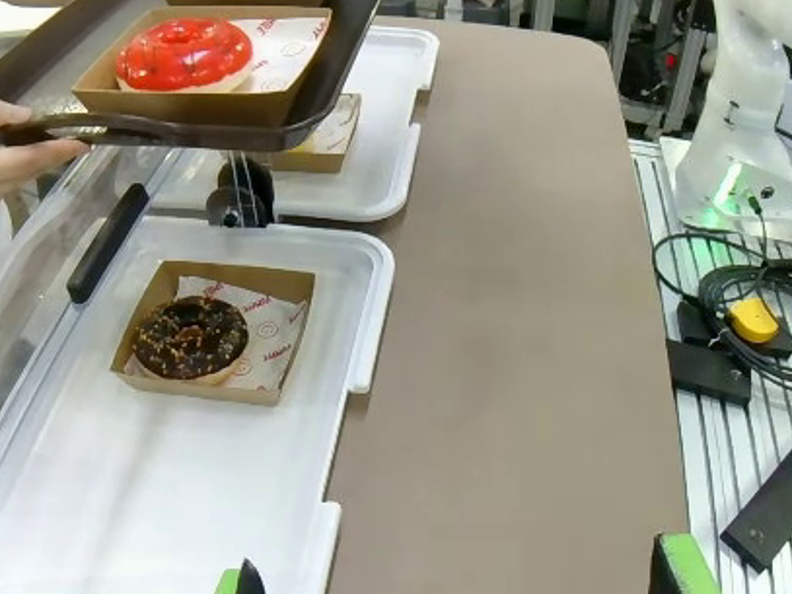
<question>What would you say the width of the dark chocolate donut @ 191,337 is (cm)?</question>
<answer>9.2 cm</answer>
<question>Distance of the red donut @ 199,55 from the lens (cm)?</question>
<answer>40.7 cm</answer>
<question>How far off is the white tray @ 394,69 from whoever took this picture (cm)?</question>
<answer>89.9 cm</answer>
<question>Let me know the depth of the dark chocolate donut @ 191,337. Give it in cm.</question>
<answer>55.1 cm</answer>
